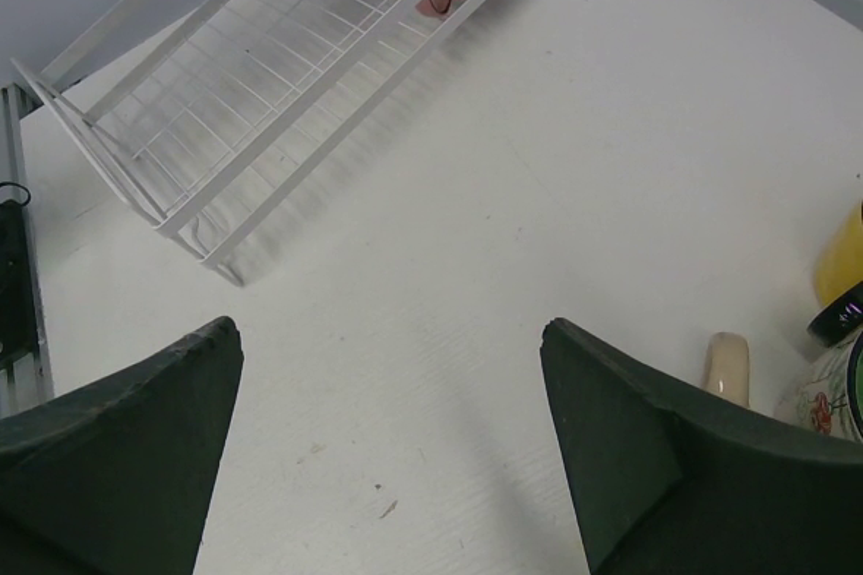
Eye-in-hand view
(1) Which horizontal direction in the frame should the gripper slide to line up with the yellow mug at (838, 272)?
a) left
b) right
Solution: b) right
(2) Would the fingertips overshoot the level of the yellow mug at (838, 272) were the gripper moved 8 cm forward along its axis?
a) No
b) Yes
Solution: a) No
